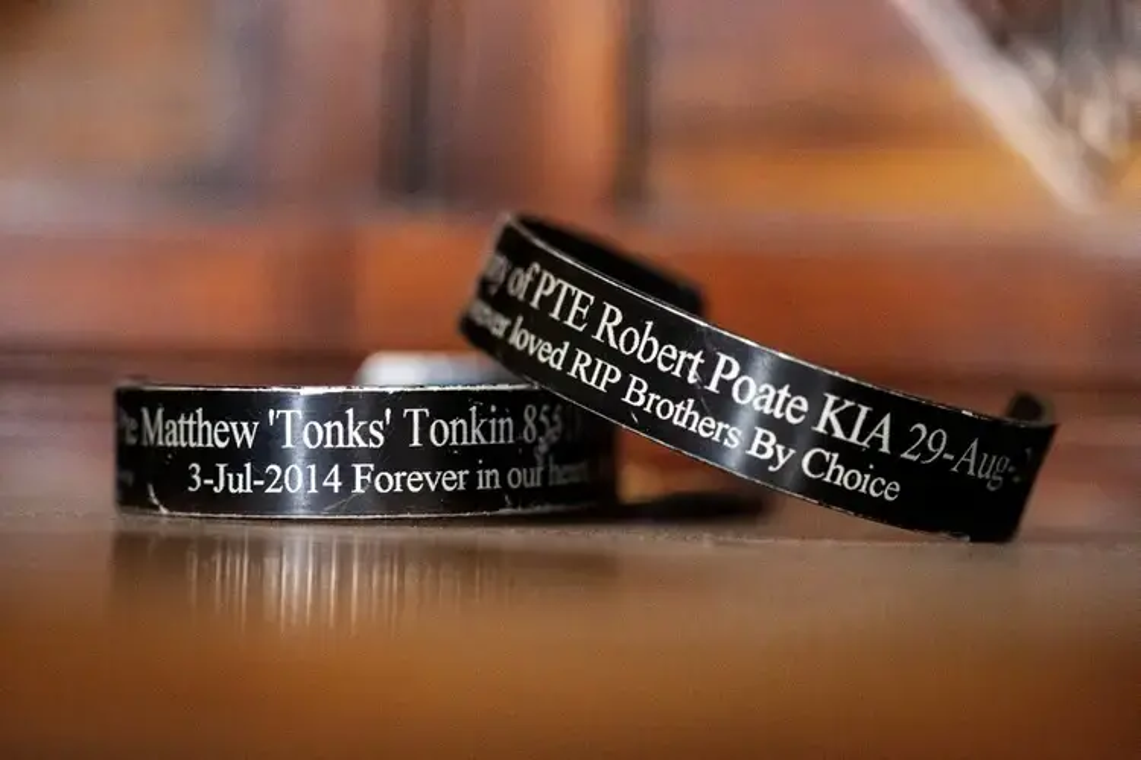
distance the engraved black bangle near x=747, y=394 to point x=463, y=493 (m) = 0.032
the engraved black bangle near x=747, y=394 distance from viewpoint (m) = 0.211
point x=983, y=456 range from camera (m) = 0.212
